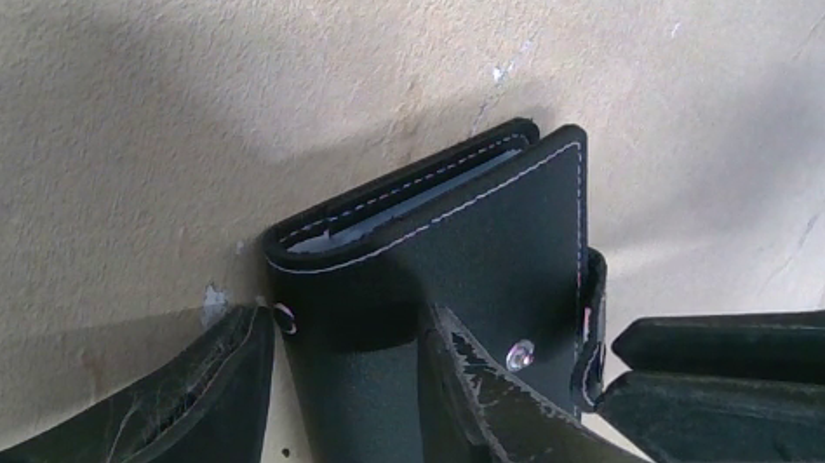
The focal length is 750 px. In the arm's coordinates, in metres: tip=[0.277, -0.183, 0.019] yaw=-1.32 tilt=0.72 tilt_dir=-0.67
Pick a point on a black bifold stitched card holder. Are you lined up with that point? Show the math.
Black bifold stitched card holder: pixel (453, 235)
Going straight down, the gripper lands at: (341, 321)
Offset right in the picture ≈ 0.024 m
Offset up in the picture ≈ 0.013 m
Picture right, in the arm's axes = (cos(yaw), sin(yaw)) = (cos(-1.32), sin(-1.32)) = (0.248, -0.969)
Picture up, in the arm's axes = (-sin(yaw), cos(yaw)) = (0.969, 0.248)
Move = offset right × picture right + offset up × picture up = 0.024 × (0.248, -0.969) + 0.013 × (0.969, 0.248) = (0.019, -0.020) m
Target = tip + move = (0.277, -0.183) + (0.019, -0.020) = (0.296, -0.203) m
Distance to move = √(0.019² + (-0.020)²) = 0.028 m
Lined up (within 0.02 m)? 0.028 ≥ 0.02, so no
